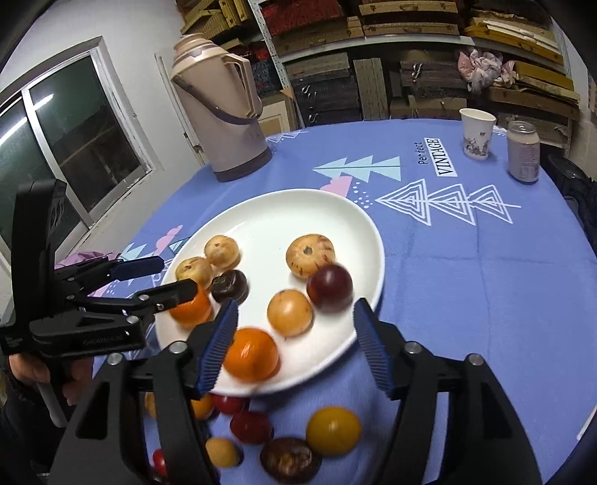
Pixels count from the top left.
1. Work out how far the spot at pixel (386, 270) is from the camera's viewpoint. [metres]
Roughly 0.214 m
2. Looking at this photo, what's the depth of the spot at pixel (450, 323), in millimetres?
Roughly 153 mm
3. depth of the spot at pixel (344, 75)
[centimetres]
Roughly 100.8 cm
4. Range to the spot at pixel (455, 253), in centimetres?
Roughly 19.7 cm
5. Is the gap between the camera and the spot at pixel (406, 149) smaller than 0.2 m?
Nope
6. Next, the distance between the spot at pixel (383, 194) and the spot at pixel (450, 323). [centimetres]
Roughly 20.2 cm
